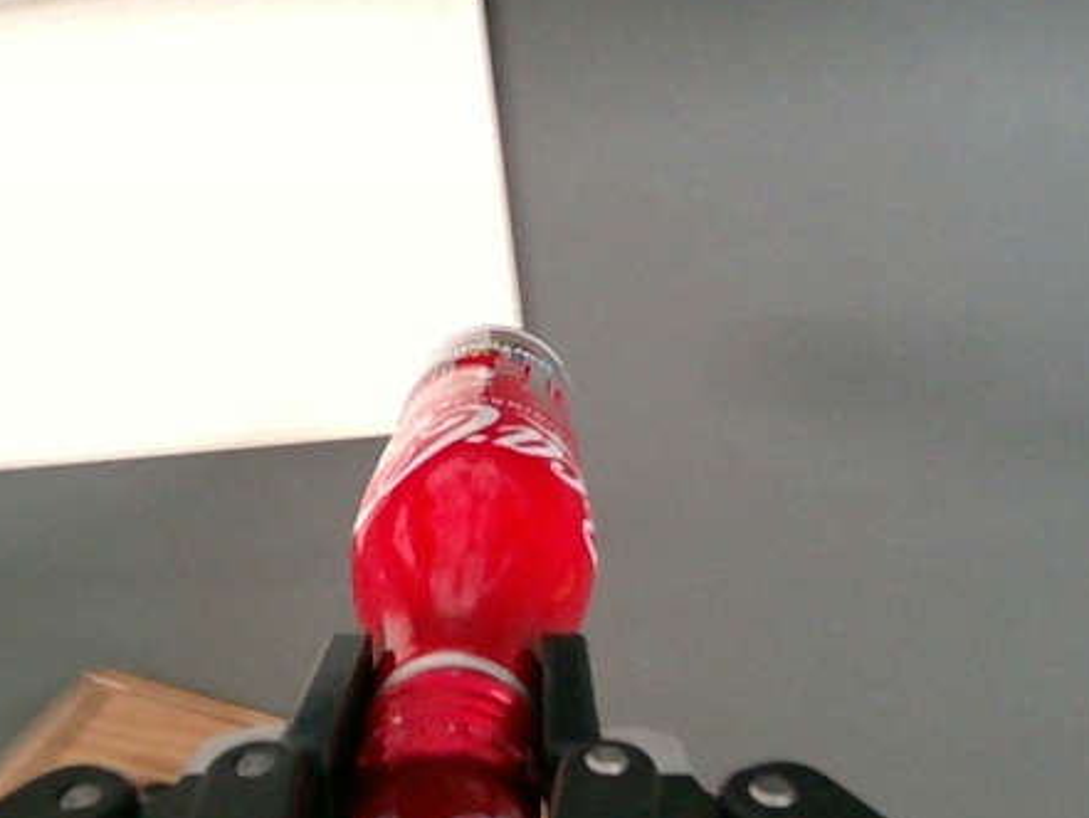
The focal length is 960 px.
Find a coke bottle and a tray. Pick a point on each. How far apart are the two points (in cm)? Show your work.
Coke bottle: pixel (475, 522), depth: about 17.0 cm
Tray: pixel (174, 189), depth: about 53.5 cm
Gap in the image plane: about 22.0 cm
Depth gap = 53.5 - 17.0 = 36.5 cm
Straight-line distance = sqrt(gap in the image plane^2 + depth gap^2) = sqrt(22.0^2 + 36.5^2) = 42.6 cm
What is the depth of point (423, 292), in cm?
53.8
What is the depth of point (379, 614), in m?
0.163
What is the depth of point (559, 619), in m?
0.166
